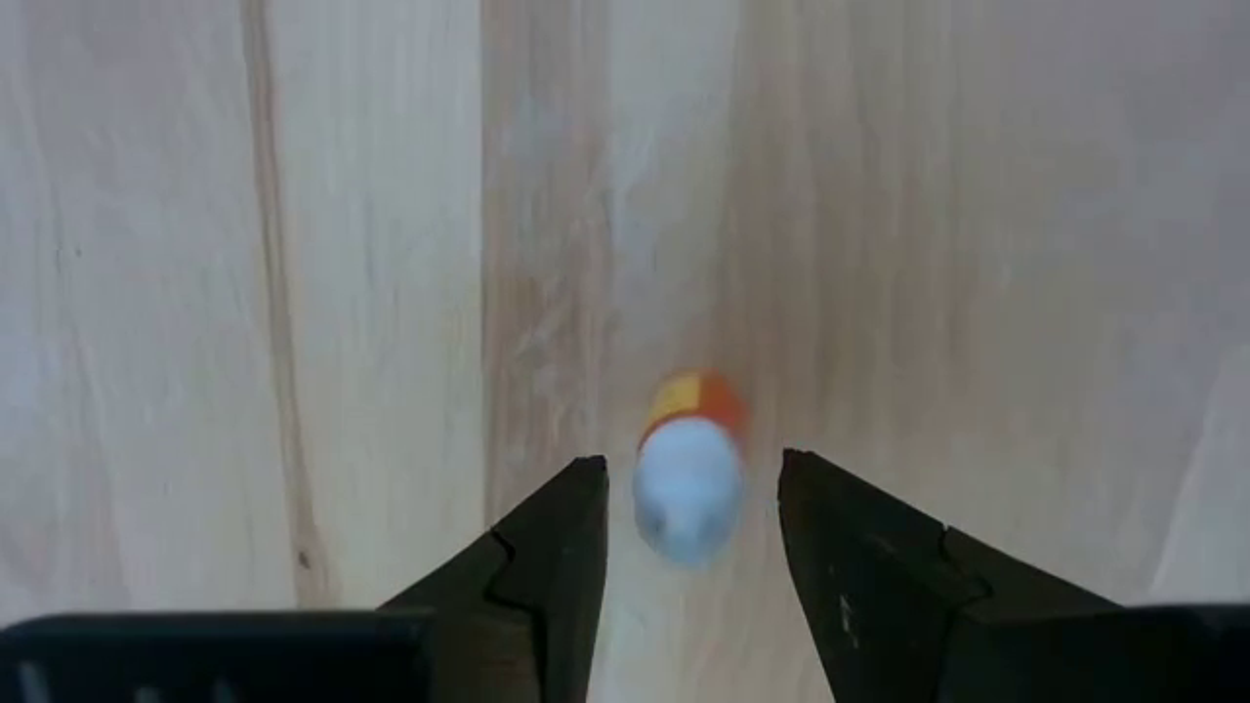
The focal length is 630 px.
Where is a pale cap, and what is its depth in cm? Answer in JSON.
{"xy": [688, 479], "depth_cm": 9.5}
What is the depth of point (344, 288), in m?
0.129
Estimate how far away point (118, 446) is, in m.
0.147
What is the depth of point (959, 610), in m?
0.057
